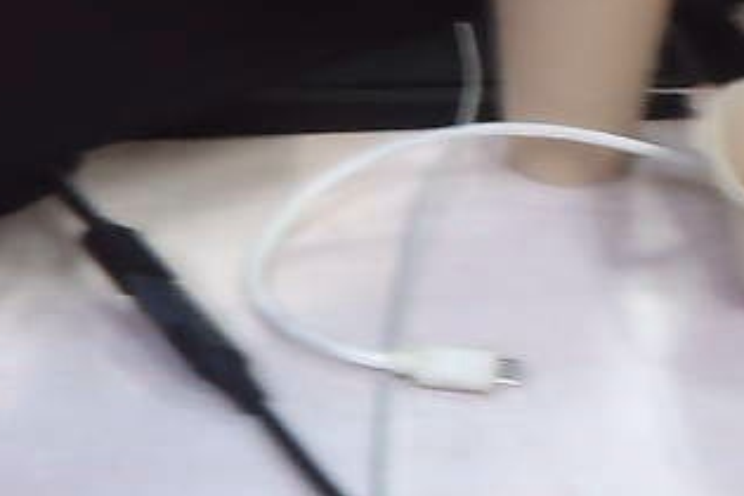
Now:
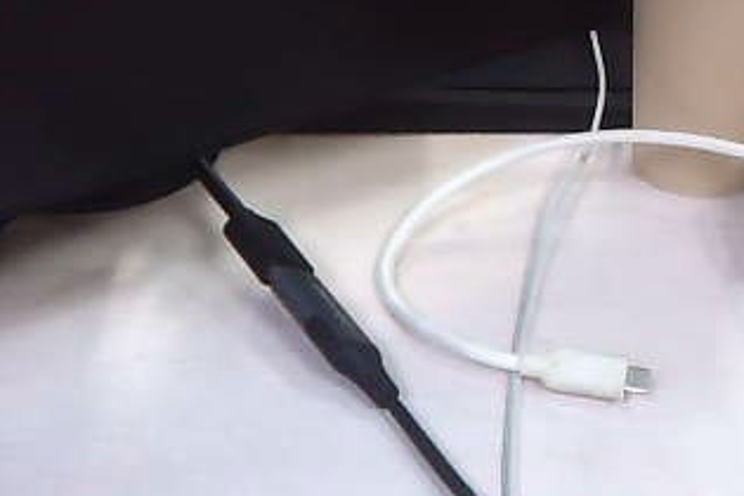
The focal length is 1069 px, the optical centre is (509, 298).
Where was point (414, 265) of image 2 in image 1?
[283, 267]
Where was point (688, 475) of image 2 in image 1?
[559, 463]
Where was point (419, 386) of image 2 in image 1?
[288, 389]
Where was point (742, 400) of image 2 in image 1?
[612, 385]
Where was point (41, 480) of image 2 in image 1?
out of view
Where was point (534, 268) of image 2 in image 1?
[407, 265]
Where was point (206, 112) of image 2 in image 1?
[52, 121]
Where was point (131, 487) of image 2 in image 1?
out of view
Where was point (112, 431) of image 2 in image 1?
out of view
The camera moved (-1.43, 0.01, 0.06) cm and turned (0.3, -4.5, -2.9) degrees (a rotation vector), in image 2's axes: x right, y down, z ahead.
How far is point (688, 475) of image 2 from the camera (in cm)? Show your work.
Match in image 1: (559, 463)
Lens distortion: small
Without the rotation = (559, 463) rotated by (-0.3, 4.5, 2.9) degrees = (635, 474)
Disparity in x = 635 - 688 = -53 px
Pixels from centre = 635 - 509 = 126 px
Depth = (focal length · move right - pixels from centre · move ahead) / disparity = (1069 · (-1.43) - 126 · 0.06) / (-53) = (-1528.67 - 7.56) / (-53) = -1536.23 / (-53) = 29.0 cm
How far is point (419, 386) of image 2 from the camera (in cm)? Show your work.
Match in image 1: (288, 389)
Lens distortion: small
Without the rotation = (288, 389) rotated by (-0.3, 4.5, 2.9) degrees = (370, 384)
Disparity in x = 370 - 419 = -49 px
Pixels from centre = 370 - 509 = -139 px
Depth = (focal length · move right - pixels from centre · move ahead) / disparity = (1069 · (-1.43) - (-139) · 0.06) / (-49) = (-1528.67 - (-8.34)) / (-49) = -1520.33 / (-49) = 31.0 cm
